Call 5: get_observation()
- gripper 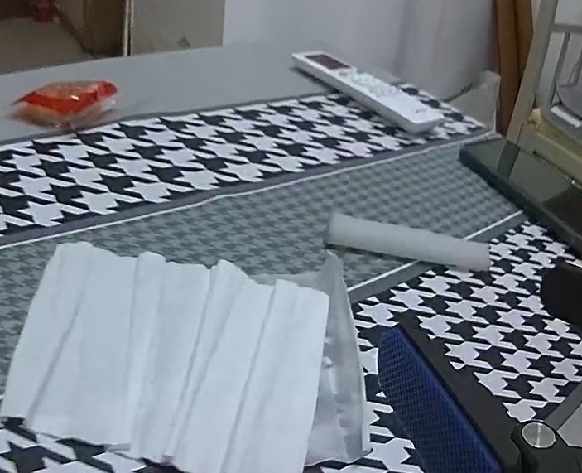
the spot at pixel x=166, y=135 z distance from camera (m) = 0.390
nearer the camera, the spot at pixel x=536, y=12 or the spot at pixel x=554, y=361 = spot at pixel x=554, y=361
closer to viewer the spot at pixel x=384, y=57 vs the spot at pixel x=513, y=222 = spot at pixel x=513, y=222
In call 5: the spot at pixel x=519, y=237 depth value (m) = 0.352
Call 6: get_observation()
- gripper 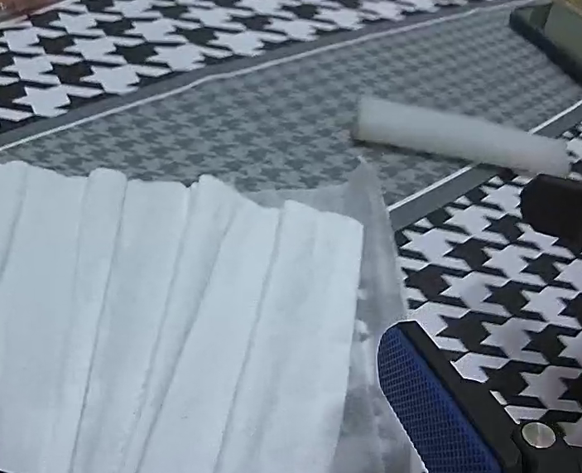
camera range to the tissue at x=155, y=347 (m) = 0.146
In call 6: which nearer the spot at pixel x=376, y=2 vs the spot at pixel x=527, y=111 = spot at pixel x=527, y=111
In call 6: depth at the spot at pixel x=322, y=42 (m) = 0.268
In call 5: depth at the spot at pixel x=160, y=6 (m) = 1.702
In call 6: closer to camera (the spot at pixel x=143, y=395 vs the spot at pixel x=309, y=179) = spot at pixel x=143, y=395
